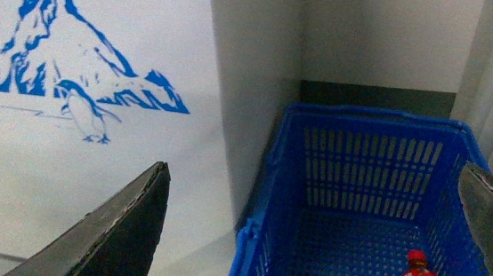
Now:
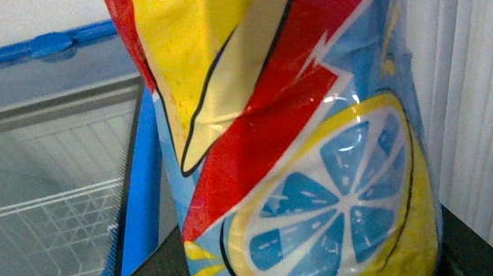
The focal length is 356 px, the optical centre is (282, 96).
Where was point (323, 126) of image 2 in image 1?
out of view
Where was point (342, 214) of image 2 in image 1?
out of view
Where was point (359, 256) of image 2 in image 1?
out of view
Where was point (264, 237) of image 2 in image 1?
out of view
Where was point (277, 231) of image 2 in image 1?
out of view
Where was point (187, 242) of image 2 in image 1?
moved
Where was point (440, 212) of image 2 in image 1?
on the gripper
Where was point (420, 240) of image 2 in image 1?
moved
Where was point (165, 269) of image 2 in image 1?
on the gripper
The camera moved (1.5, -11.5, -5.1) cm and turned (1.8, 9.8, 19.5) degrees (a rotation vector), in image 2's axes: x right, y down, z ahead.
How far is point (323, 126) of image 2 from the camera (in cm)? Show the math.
In image 1: out of view, so can't triangulate
Estimated depth ~ 6.2 cm
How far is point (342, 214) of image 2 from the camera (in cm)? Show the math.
In image 1: out of view, so can't triangulate
Estimated depth ~ 6.1 cm
